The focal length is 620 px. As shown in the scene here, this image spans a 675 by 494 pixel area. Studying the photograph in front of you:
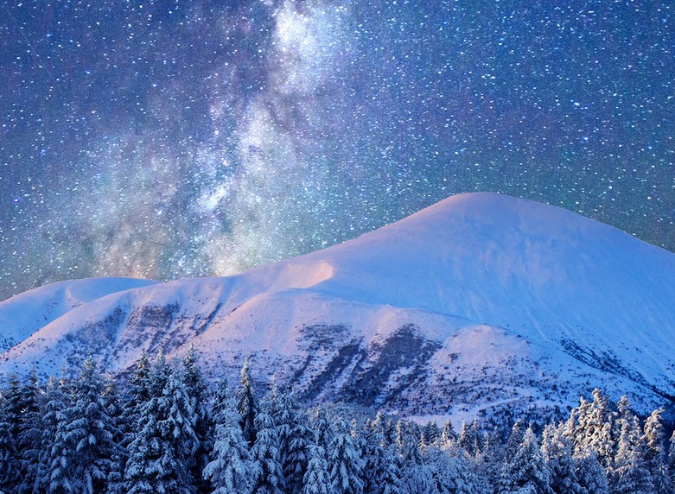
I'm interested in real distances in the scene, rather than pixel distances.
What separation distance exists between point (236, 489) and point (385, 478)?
1215 centimetres

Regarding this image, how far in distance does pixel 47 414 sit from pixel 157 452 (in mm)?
7383

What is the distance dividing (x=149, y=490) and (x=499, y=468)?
1230 inches

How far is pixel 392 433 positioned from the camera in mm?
54532

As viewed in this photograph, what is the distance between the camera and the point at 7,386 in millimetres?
39418

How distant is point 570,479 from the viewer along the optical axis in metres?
49.7

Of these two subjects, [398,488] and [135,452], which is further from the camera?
[398,488]

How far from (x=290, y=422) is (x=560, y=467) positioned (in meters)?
24.0

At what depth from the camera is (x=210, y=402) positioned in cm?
3863

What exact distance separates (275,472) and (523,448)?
23.2 m

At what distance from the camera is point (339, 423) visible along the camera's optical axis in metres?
40.6

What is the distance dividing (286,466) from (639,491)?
32.1 meters

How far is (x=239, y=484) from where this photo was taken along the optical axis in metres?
33.9

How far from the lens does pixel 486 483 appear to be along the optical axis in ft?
158

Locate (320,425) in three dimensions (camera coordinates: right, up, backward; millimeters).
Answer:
(-1295, -12504, -41209)

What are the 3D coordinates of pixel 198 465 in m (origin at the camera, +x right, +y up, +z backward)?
(-8.75, -13.85, -36.52)

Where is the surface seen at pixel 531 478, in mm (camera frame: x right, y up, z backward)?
(15010, -18646, -48677)

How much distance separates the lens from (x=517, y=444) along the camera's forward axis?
61.0m

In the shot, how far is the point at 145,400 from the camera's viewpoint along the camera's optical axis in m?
37.1
